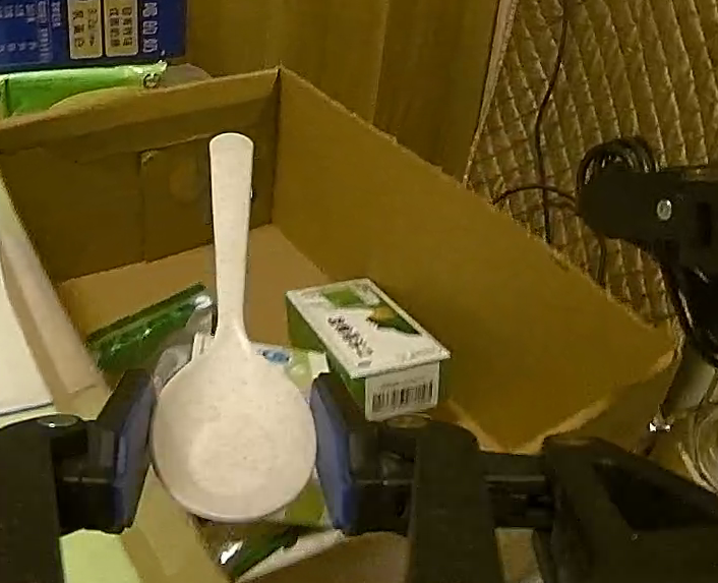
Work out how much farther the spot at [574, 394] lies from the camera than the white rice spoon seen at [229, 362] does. That's about 22.0 centimeters.
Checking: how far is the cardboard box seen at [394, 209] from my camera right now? Looks like 45.3 centimeters.
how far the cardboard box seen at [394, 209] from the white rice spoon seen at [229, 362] Around 31.3 centimeters.
